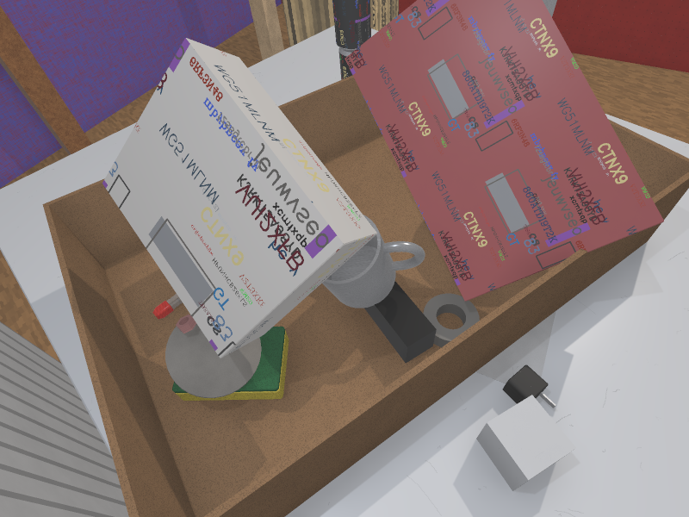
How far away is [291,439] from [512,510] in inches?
8.11

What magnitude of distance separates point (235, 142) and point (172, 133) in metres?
0.066

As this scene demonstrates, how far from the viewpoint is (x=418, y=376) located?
0.320 m

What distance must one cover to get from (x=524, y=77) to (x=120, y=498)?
2.907 ft

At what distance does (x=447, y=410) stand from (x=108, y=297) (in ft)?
1.347

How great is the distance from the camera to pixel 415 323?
427 mm

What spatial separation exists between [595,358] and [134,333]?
0.518m

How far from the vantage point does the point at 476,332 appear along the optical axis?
333 millimetres

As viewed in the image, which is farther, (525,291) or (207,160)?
(525,291)

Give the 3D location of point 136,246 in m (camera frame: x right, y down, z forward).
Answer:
(-0.287, -0.017, 0.566)

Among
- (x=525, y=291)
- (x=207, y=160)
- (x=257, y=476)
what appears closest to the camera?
(x=207, y=160)

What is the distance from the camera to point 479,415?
1.330 ft

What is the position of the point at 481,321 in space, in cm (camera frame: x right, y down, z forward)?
(11.2, 5.2, 33.6)

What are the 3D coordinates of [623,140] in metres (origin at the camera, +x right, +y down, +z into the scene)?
(0.325, -0.138, 0.480)

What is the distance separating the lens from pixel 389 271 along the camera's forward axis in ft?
1.393

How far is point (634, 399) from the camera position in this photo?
0.404 metres

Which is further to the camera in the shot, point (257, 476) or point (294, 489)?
point (257, 476)

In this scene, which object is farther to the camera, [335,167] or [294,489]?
[335,167]

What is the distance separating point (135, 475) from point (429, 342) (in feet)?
0.940

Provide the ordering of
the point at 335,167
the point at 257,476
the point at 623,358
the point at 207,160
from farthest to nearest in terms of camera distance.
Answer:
the point at 335,167 → the point at 623,358 → the point at 257,476 → the point at 207,160

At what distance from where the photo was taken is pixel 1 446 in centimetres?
52.0

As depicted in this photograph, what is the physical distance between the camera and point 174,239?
35.3 cm

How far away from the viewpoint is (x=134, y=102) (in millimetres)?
2522
